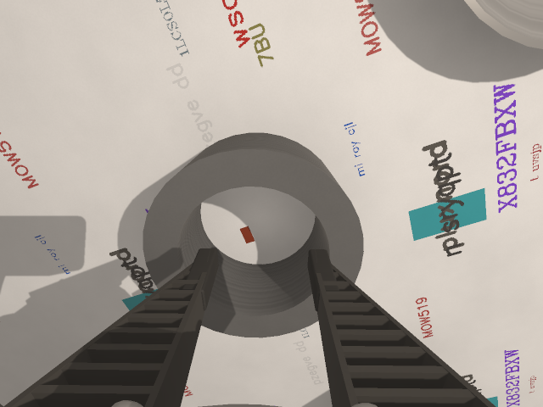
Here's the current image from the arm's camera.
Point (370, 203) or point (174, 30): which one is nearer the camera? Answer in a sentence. That's point (174, 30).
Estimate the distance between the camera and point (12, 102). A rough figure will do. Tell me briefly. Somewhere near 15 centimetres.
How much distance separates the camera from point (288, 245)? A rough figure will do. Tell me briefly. Somewhere near 19 centimetres.
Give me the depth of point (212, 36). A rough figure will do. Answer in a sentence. It's 14 centimetres away.
